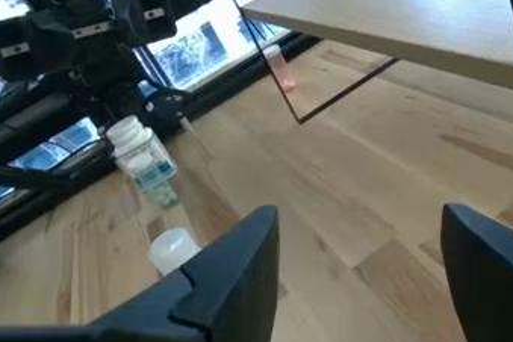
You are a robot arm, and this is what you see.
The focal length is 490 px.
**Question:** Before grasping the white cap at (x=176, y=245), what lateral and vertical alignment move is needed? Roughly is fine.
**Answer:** Left by 0.12 m, down by 0.14 m

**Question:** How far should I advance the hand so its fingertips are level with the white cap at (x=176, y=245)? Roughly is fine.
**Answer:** Roughly 0.21 m

